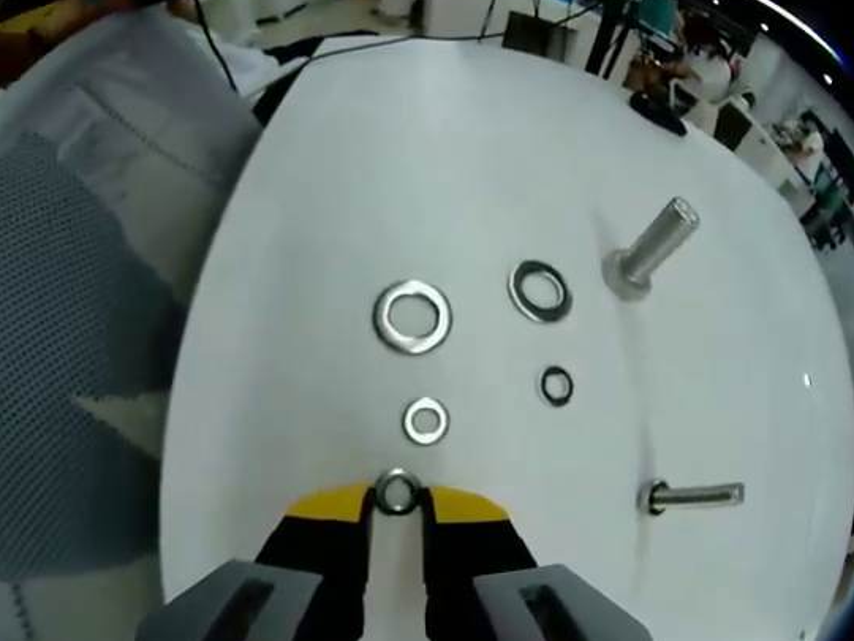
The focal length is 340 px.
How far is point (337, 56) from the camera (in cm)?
27.6
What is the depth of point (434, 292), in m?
0.15
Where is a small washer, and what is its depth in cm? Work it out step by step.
Position in the image: (426, 437)
Opposite edges: (409, 438), (442, 405)
Span in the image = sqrt((442 - 409)^2 + (438 - 405)^2) = 47 px
Real span ≈ 1.9 cm
Depth = focal length * real span / span in the image = 340 * 1.9 / 47 = 13.7 cm
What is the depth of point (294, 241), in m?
0.17
